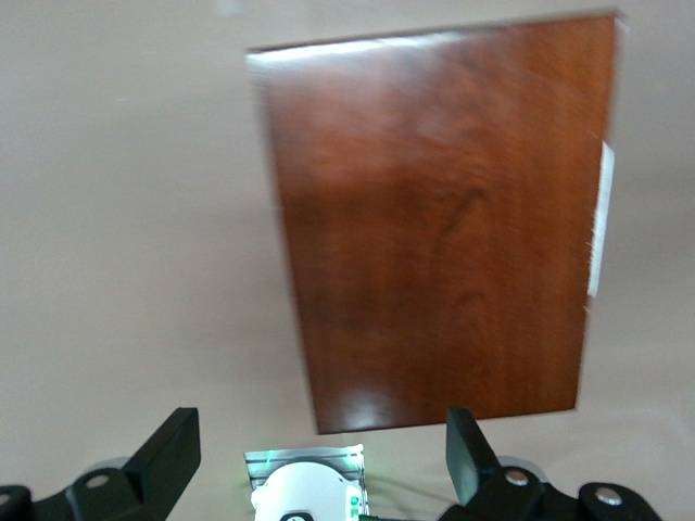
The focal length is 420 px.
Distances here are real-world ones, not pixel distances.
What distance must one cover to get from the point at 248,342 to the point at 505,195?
0.43 m

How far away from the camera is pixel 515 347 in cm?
38.1

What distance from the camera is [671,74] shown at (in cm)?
48.7

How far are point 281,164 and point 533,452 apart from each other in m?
0.65

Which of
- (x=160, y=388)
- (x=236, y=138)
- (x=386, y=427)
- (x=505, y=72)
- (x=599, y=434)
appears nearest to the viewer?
(x=505, y=72)

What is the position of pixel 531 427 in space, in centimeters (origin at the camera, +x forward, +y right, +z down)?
(67.9, 29.3, 26.3)

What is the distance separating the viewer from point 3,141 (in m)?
0.51

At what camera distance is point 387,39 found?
0.951 ft

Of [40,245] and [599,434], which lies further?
[599,434]

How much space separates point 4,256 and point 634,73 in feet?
2.71

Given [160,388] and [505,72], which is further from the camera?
[160,388]

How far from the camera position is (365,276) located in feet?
1.16

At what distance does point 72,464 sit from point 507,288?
756 mm

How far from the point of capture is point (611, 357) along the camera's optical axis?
0.63 metres

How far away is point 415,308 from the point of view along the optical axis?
0.36 metres

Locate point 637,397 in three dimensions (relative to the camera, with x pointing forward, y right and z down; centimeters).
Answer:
(66.0, 45.5, 21.0)

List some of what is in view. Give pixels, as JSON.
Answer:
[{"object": "handle", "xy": [601, 221]}]

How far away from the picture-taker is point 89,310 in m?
0.59
